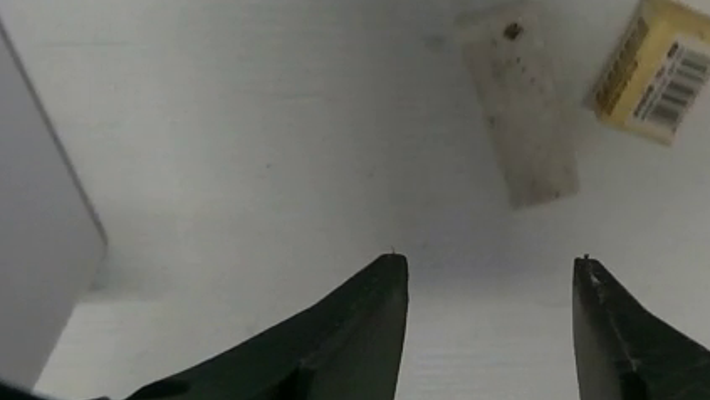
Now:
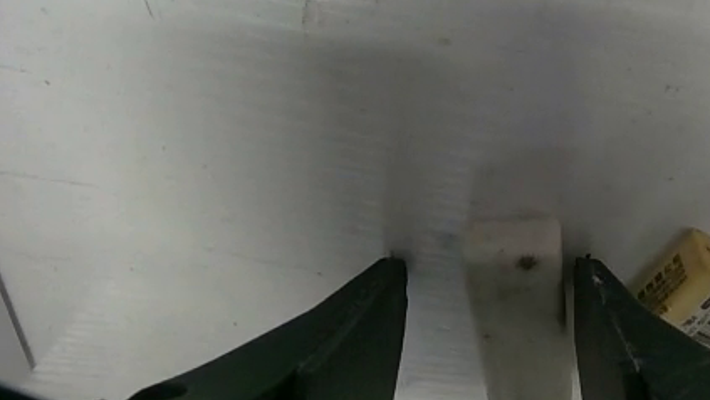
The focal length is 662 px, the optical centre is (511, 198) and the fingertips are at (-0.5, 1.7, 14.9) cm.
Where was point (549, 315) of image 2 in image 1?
[542, 85]
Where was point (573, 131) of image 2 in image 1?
out of view
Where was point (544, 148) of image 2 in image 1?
out of view
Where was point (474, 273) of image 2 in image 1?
[469, 51]
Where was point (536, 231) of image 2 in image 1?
[514, 7]
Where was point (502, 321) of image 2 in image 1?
[503, 101]
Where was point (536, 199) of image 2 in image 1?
out of view
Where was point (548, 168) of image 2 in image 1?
out of view
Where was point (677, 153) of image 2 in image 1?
out of view
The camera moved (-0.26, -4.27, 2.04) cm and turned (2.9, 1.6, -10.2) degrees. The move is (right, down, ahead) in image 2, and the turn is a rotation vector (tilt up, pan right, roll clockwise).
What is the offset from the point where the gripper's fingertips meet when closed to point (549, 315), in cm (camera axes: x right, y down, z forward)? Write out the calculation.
Match in image 1: (542, 85)
Lens distortion: small
Without the rotation = (542, 85) rotated by (-2.9, -1.6, 10.2) degrees = (540, 125)
Parallax in y = 125 - 315 = -190 px
Pixels from centre = 125 - 198 = -73 px
Depth = (focal length * move down - pixels from centre * move ahead) / parallax = (662 * (-4.27) - (-73) * 2.04) / (-190) = (-2826.74 - (-148.92)) / (-190) = -2677.82 / (-190) = 14.1 cm
Right of the camera = (x - centre x) * depth / focal length = (549 - 511) * 14.1 / 662 = 0.8 cm
Down from the camera = (y - centre y) * depth / focal length = (315 - 198) * 14.1 / 662 = 2.5 cm
Offset = (right, down, depth) - fingertips = (0.8, 2.5, 14.1) - (-0.5, 1.7, 14.9) = (1.3, 0.8, -0.8) cm
Between the fingers? yes
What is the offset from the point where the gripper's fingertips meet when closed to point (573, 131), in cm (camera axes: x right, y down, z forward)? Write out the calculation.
Match in image 1: out of view, so can't triangulate
Depth by eye ≈ 13.1 cm
Right of the camera = (x - centre x) * depth / focal length = (573 - 511) * 13.1 / 662 = 1.2 cm
Down from the camera = (y - centre y) * depth / focal length = (131 - 198) * 13.1 / 662 = -1.3 cm
Offset = (right, down, depth) - fingertips = (1.2, -1.3, 13.1) - (-0.5, 1.7, 14.9) = (1.7, -3.0, -1.8) cm
Between the fingers? no
